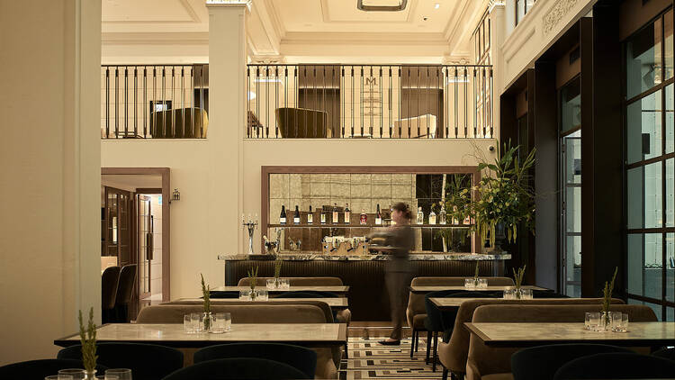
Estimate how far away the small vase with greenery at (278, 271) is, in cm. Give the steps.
Opposite edges: (279, 258), (276, 287)
Physical size ≈ 25.9 cm
Size in pixels = sqrt((279 - 276)^2 + (287 - 258)^2) = 29 px
Focal length ≈ 720 px
Depth = focal length * physical size / size in pixels = 720 * 25.9 / 29 = 643.0 cm
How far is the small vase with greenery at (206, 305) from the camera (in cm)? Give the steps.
Opposite edges: (203, 275), (207, 331)
Physical size ≈ 29.2 cm
Size in pixels = sqrt((207 - 203)^2 + (331 - 275)^2) = 56 px
Depth = focal length * physical size / size in pixels = 720 * 29.2 / 56 = 375.4 cm
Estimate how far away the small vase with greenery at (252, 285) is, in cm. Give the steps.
Opposite edges: (253, 267), (252, 300)
Physical size ≈ 24.1 cm
Size in pixels = sqrt((253 - 252)^2 + (300 - 267)^2) = 33 px
Depth = focal length * physical size / size in pixels = 720 * 24.1 / 33 = 525.8 cm
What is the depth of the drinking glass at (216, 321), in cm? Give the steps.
Opposite edges: (217, 313), (217, 333)
Physical size ≈ 10.4 cm
Size in pixels = 333 - 313 = 20 px
Depth = focal length * physical size / size in pixels = 720 * 10.4 / 20 = 374.4 cm
